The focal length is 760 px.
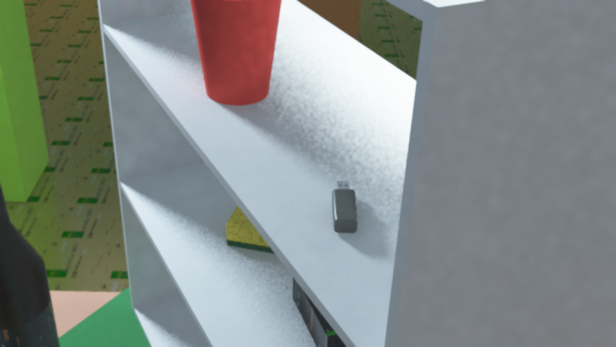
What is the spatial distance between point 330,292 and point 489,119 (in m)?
0.15

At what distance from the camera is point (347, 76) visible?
64.9cm

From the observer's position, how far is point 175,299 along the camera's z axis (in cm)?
93.8

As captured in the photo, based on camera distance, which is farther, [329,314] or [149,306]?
[149,306]

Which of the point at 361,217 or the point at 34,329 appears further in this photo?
the point at 34,329

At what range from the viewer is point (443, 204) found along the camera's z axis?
0.30 meters

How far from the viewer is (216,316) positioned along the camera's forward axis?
25.59 inches

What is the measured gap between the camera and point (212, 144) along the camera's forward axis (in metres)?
0.54

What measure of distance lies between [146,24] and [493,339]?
0.50 metres

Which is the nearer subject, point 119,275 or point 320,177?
point 320,177

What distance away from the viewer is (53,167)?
106.34 inches

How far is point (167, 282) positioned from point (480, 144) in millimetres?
694

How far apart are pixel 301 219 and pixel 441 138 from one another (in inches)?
7.49

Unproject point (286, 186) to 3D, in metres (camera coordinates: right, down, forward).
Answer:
(-0.014, 0.009, 0.494)

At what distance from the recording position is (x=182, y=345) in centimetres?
87.0

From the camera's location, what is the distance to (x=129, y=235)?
87.1 cm

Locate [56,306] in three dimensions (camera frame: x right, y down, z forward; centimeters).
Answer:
(-31.1, 16.4, 93.3)
